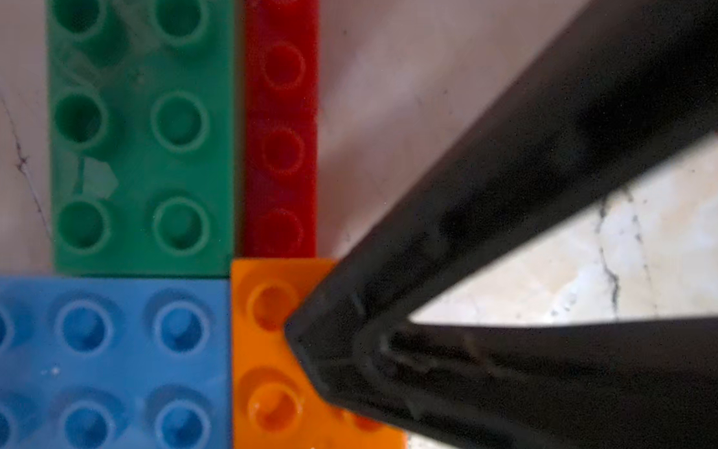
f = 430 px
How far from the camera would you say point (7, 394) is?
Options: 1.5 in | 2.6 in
2.6 in
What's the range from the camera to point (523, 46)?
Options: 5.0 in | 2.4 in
5.0 in
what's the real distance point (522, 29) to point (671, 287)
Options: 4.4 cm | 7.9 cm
7.9 cm
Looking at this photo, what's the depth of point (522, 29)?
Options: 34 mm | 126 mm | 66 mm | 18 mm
126 mm
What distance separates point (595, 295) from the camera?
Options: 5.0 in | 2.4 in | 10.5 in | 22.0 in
5.0 in
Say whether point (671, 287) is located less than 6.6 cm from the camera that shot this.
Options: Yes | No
No
